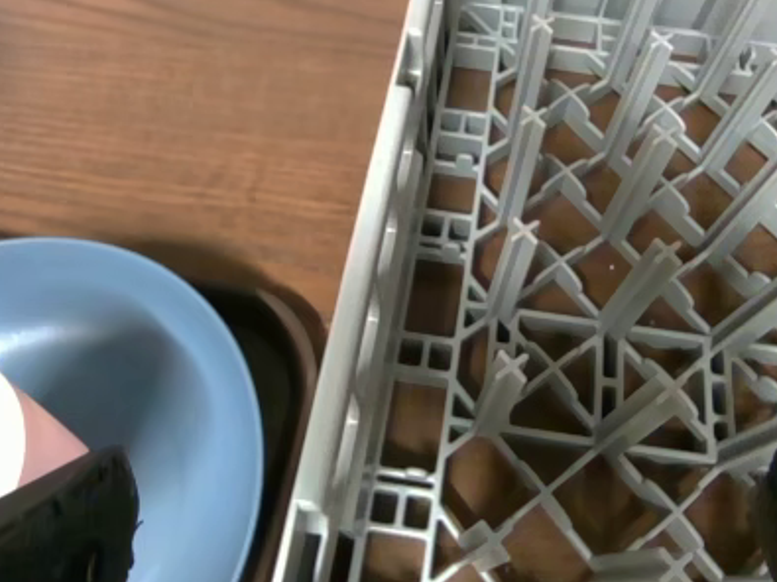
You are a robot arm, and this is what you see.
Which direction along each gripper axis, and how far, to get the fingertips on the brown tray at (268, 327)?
8.1 centimeters left, then 7.8 centimeters down, then 18.9 centimeters forward
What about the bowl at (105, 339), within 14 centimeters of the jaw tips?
no
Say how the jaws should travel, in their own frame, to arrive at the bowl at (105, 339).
15.4 centimeters left, then 8.0 centimeters down, then 17.9 centimeters forward
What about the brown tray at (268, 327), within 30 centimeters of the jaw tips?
yes
